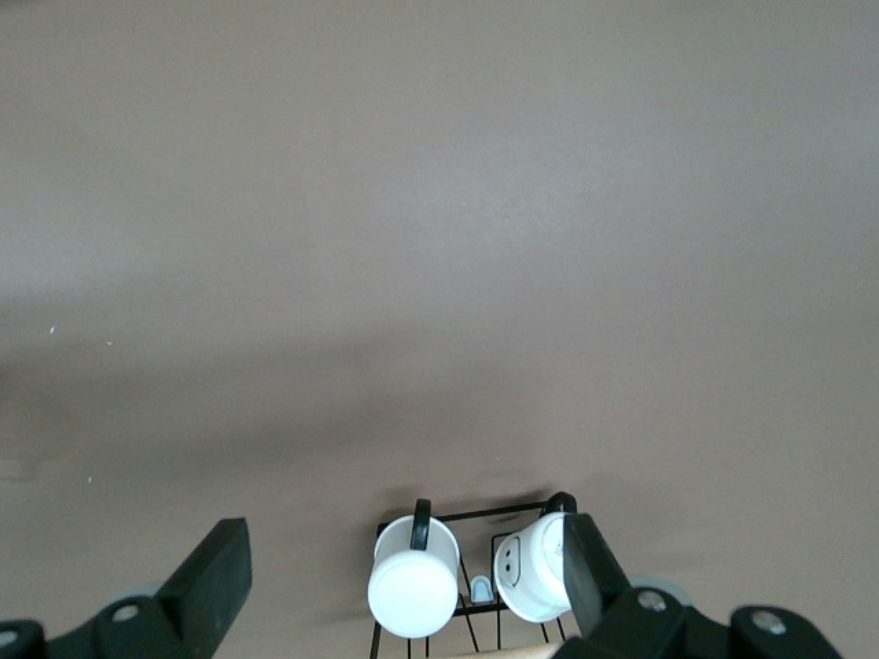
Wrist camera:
Fingertips to the cup seen at x=414, y=582: how far? Report lengths in metres. Return JSON.

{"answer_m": 0.385}

